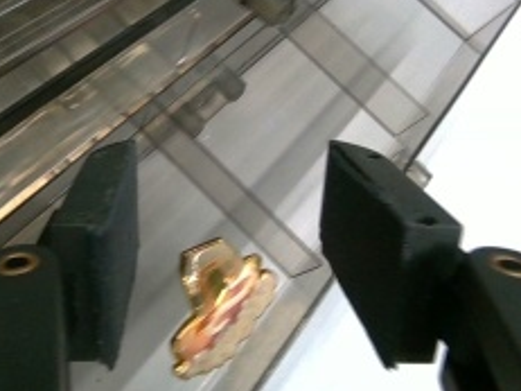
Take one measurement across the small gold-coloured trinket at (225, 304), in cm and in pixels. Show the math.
Actual size ≈ 2.9 cm
Edge pixels: (219, 364), (232, 250)
Apparent size = √((232 - 219)² + (364 - 250)²) = 115 px
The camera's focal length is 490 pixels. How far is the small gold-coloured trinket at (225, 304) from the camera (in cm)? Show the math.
Distance from the camera = focal length × actual size / apparent size = 490 × 2.9 / 115 = 12.4 cm
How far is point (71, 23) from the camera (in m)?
0.08
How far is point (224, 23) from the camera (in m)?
0.12
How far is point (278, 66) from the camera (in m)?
0.23
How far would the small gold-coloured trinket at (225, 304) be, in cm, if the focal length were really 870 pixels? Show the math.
Distance from the camera = focal length × actual size / apparent size = 870 × 2.9 / 115 = 21.9 cm
